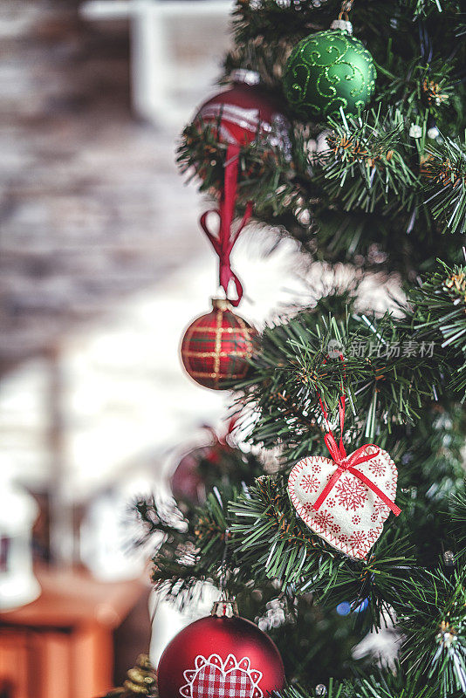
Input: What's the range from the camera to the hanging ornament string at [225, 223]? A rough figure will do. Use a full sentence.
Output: Relative to the camera, the hanging ornament string at [225, 223] sits at a depth of 28in.
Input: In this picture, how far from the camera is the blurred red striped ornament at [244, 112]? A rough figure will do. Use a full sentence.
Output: By my estimate, the blurred red striped ornament at [244, 112] is 27in from the camera.
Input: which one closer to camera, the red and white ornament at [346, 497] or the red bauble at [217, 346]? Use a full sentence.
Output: Looking at the red and white ornament at [346, 497] and the red bauble at [217, 346], the camera sits closer to the red and white ornament.
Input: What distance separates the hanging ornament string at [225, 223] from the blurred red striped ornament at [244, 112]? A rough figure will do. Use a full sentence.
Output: The distance of the hanging ornament string at [225, 223] from the blurred red striped ornament at [244, 112] is about 3in.
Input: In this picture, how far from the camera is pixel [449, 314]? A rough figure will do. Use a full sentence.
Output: The estimated depth of pixel [449, 314] from the camera is 22in.
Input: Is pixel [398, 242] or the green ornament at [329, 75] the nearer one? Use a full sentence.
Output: When pixel [398, 242] and the green ornament at [329, 75] are compared by distance to the camera, the closer is the green ornament at [329, 75].
